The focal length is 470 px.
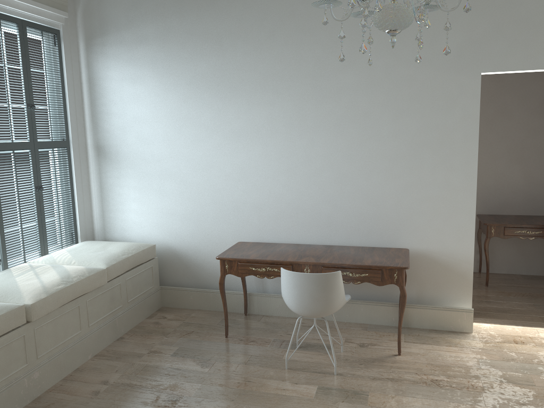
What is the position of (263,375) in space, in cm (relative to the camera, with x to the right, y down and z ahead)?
(-5, 114, 314)

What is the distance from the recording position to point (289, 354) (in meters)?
3.43

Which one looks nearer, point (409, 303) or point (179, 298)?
point (409, 303)

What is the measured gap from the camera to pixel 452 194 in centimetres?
369

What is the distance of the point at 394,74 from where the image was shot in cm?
367

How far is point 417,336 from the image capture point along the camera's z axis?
145 inches

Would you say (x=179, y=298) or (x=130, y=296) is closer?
(x=130, y=296)

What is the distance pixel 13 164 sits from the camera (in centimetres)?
381

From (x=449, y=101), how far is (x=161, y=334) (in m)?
2.92

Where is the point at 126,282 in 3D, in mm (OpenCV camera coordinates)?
(-1201, 645, 3880)

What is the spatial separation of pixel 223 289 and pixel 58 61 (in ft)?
8.16

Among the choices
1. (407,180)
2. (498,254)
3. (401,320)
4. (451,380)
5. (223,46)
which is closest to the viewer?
(451,380)

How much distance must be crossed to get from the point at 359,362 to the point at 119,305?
1934 millimetres

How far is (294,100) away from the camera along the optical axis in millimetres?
3914

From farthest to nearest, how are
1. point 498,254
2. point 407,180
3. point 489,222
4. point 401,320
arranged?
point 498,254 → point 489,222 → point 407,180 → point 401,320

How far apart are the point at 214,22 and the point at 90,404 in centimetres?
305

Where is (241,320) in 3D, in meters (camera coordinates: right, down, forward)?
(-0.26, 1.01, 4.08)

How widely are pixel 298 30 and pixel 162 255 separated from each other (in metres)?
2.37

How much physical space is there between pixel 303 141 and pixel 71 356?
2382mm

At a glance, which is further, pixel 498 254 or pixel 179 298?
pixel 498 254

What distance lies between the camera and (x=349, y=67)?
3.75m

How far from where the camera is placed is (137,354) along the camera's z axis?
11.5 ft

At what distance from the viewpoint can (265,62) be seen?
3.93 m
